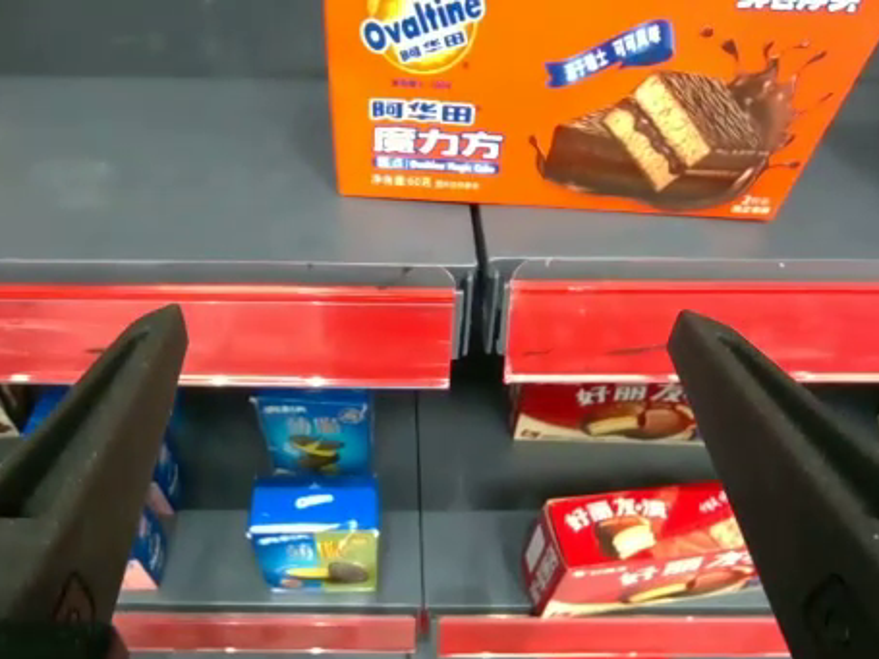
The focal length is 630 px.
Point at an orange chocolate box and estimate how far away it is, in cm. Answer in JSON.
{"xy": [603, 97], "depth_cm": 22.5}
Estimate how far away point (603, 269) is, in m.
0.245
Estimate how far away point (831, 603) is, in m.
0.081
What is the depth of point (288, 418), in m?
0.555
